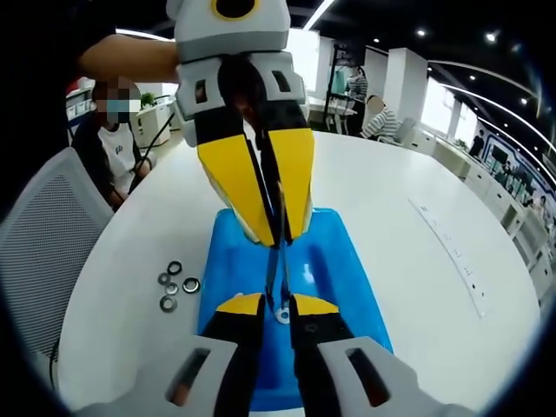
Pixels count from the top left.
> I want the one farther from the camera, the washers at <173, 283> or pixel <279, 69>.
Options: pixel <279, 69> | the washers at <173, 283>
the washers at <173, 283>
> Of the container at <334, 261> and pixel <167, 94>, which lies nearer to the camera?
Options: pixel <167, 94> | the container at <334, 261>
the container at <334, 261>
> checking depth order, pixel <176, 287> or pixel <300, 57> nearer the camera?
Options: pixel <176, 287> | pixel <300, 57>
pixel <176, 287>
